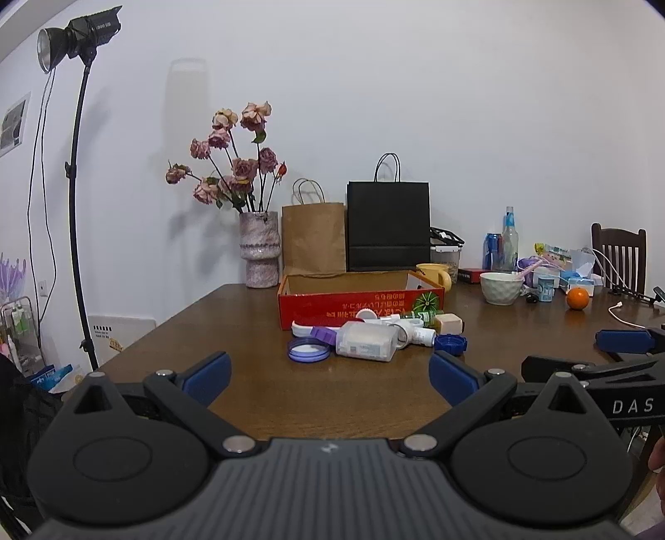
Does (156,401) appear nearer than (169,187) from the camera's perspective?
Yes

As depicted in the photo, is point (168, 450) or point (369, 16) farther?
point (369, 16)

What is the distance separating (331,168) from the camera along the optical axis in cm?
101.1

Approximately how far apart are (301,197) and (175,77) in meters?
0.760

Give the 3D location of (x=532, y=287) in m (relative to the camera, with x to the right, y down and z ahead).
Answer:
(0.592, 0.031, 0.776)

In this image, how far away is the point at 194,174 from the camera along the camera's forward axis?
101.8 centimetres

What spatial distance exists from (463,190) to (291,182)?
61.1cm

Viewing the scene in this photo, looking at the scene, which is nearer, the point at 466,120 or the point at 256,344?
the point at 256,344

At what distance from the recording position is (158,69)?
93.7 cm

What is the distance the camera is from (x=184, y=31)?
901 millimetres

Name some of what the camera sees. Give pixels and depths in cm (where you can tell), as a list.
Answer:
- blue cap (450, 344)
- open red box (357, 305): 59.3 cm
- lilac lid (308, 350): 46.2 cm
- translucent plastic case (365, 347): 44.7 cm

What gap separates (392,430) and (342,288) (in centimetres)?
54.9

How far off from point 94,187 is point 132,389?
1434mm

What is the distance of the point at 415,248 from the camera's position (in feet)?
3.068

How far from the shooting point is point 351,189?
0.922 metres

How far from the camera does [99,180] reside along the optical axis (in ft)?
3.369

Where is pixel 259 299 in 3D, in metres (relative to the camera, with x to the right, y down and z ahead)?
(-0.192, 0.061, 0.820)

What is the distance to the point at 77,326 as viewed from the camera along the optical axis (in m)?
1.148
